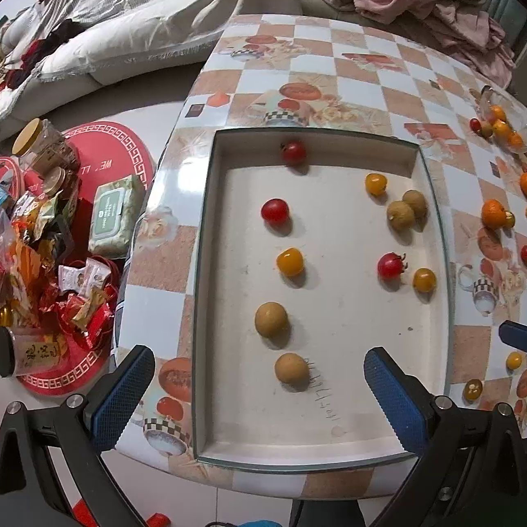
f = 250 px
### Determine whether the longan is narrower than 3.9 centimetres.
A: Yes
B: No
A

### distance from camera to the longan?
A: 8 centimetres
B: 17 centimetres
C: 77 centimetres
D: 37 centimetres
B

### between the low red round table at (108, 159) and the shallow white tray which is further from camera
A: the low red round table
B: the shallow white tray
A

